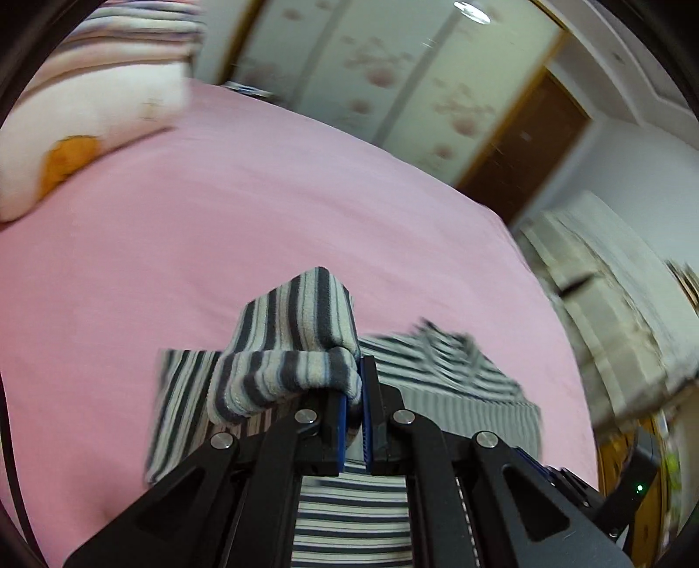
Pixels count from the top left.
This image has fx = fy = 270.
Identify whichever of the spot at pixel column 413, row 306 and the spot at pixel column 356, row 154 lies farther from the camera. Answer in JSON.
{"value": "spot at pixel column 356, row 154"}
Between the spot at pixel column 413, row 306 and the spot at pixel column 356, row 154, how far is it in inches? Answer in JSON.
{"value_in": 31.0}
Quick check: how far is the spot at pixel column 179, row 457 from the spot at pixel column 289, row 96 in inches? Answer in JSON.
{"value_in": 84.9}
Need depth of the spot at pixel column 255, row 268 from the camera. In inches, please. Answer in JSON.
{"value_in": 14.3}
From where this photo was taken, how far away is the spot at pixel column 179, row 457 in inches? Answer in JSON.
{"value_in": 6.7}
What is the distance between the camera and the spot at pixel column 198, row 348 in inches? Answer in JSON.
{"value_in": 10.0}
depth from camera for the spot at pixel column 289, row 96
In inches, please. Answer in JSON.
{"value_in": 61.4}
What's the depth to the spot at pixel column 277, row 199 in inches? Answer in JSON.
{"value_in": 19.9}
